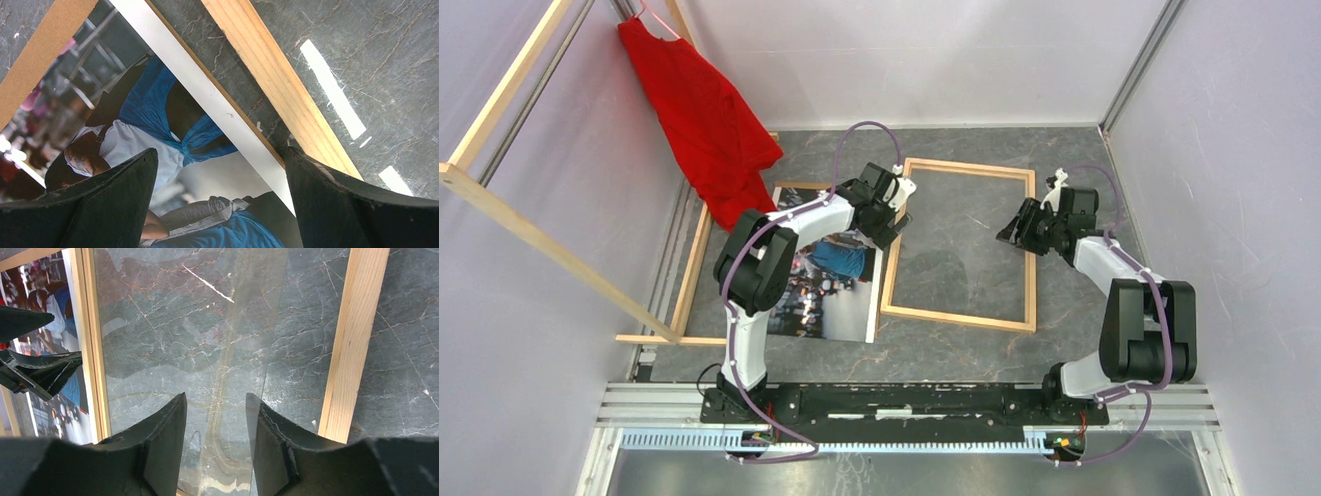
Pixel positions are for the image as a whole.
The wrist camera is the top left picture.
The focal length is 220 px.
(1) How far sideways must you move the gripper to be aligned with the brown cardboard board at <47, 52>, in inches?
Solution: 4.6 in left, more or less.
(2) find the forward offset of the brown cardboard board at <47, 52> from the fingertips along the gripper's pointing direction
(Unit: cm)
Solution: Something like 5.3 cm.
